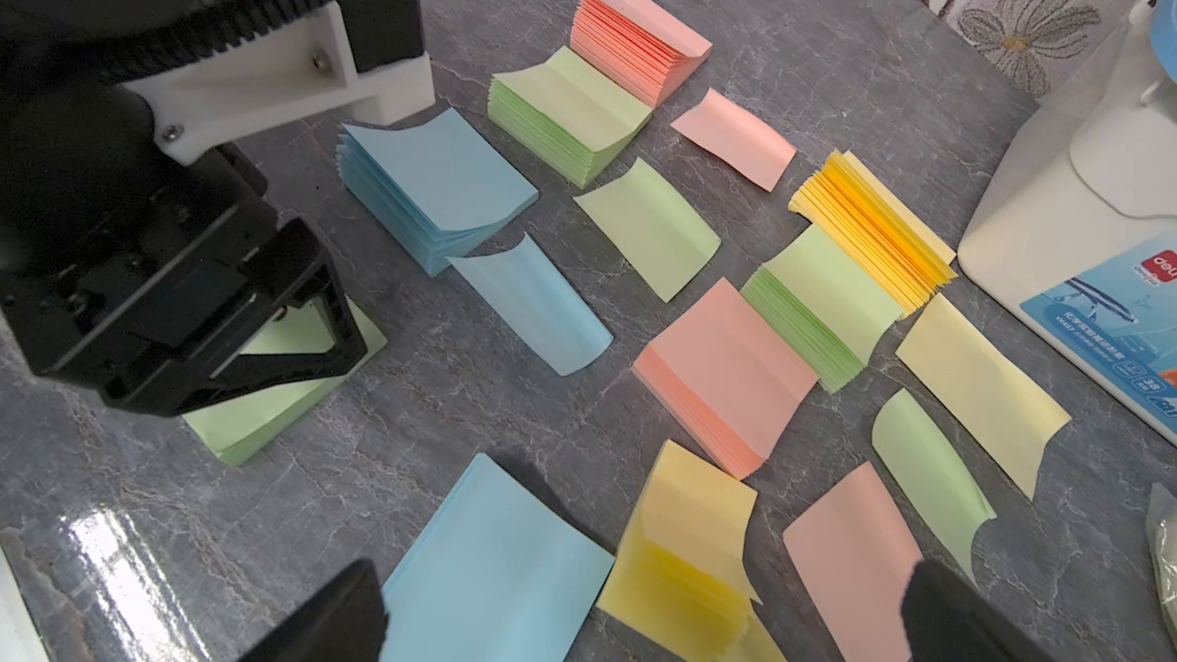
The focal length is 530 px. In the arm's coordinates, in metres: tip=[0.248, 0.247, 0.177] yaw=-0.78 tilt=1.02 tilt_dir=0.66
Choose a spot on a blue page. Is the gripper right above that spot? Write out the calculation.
Blue page: pixel (494, 586)
Where the gripper would land: (565, 615)
Gap right in the image ≈ -0.031 m
Gap up in the image ≈ 0.009 m
Image right, in the arm's axes = (cos(yaw), sin(yaw)) = (cos(-0.78), sin(-0.78)) = (0.711, -0.703)
Image up, in the arm's axes = (-sin(yaw), cos(yaw)) = (0.703, 0.711)
Move = gap right × image right + gap up × image up = -0.031 × (0.711, -0.703) + 0.009 × (0.703, 0.711) = (-0.016, 0.028) m
Goal = tip + move = (0.248, 0.247) + (-0.016, 0.028) = (0.232, 0.275) m
Distance to move = √((-0.016)² + 0.028²) = 0.032 m
Lined up (within 0.02 m)? 0.032 ≥ 0.02, so no
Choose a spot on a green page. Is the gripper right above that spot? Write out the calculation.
Green page: pixel (640, 211)
Where the gripper would land: (565, 615)
Gap right in the image ≈ 0.030 m
Gap up in the image ≈ 0.211 m
Image right, in the arm's axes = (cos(yaw), sin(yaw)) = (cos(-0.78), sin(-0.78)) = (0.711, -0.703)
Image up, in the arm's axes = (-sin(yaw), cos(yaw)) = (0.703, 0.711)
Move = gap right × image right + gap up × image up = 0.030 × (0.711, -0.703) + 0.211 × (0.703, 0.711) = (0.170, 0.129) m
Goal = tip + move = (0.248, 0.247) + (0.170, 0.129) = (0.418, 0.376) m
Distance to move = √(0.170² + 0.129²) = 0.213 m
Lined up (within 0.02 m)? 0.213 ≥ 0.02, so no
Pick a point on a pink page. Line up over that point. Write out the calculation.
Pink page: pixel (851, 544)
Where the gripper would land: (565, 615)
Gap right in the image ≈ 0.145 m
Gap up in the image ≈ 0.032 m
Image right, in the arm's axes = (cos(yaw), sin(yaw)) = (cos(-0.78), sin(-0.78)) = (0.711, -0.703)
Image up, in the arm's axes = (-sin(yaw), cos(yaw)) = (0.703, 0.711)
Move = gap right × image right + gap up × image up = 0.145 × (0.711, -0.703) + 0.032 × (0.703, 0.711) = (0.126, -0.079) m
Goal = tip + move = (0.248, 0.247) + (0.126, -0.079) = (0.374, 0.168) m
Distance to move = √(0.126² + (-0.079)²) = 0.149 m
Already lined up (within 0.02 m)? 0.149 ≥ 0.02, so no
